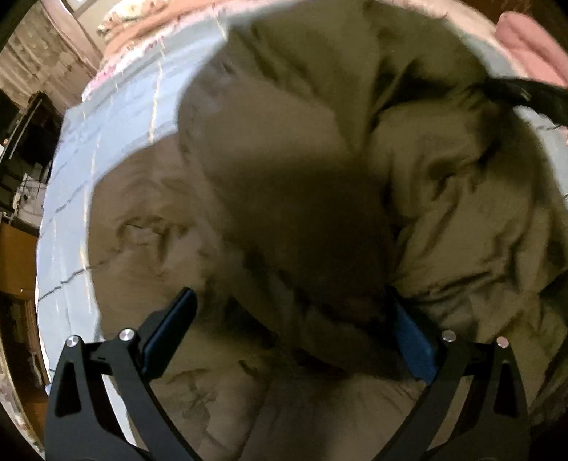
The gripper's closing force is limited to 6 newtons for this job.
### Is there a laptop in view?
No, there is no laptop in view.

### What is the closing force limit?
The closing force limit is 6 newtons.

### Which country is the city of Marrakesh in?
Marrakesh is in Morocco.

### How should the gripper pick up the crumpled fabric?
Pinch a raised fold and lift slowly so it doesn't snag or drag.

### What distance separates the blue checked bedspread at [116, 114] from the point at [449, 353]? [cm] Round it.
56 centimetres

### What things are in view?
Brownish-olive fabric, light blue bedding, pinkish fabric, dark gripper fingers

